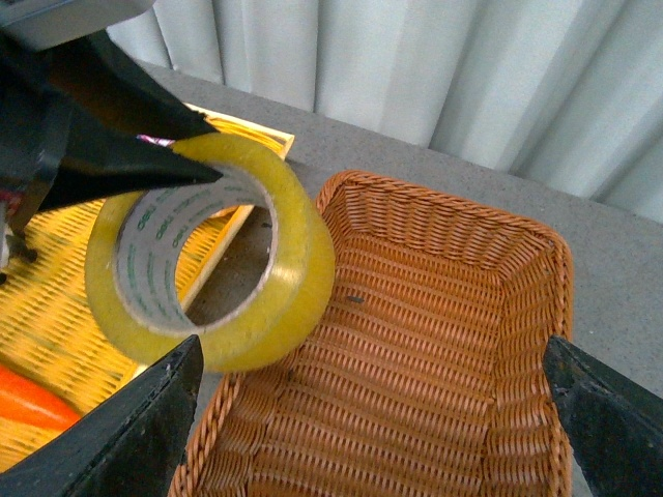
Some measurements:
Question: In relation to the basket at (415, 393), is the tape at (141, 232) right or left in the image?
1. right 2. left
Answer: 2.

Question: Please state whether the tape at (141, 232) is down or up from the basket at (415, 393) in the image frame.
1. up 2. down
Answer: 1.

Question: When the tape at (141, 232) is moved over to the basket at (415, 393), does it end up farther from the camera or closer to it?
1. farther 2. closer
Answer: 1.

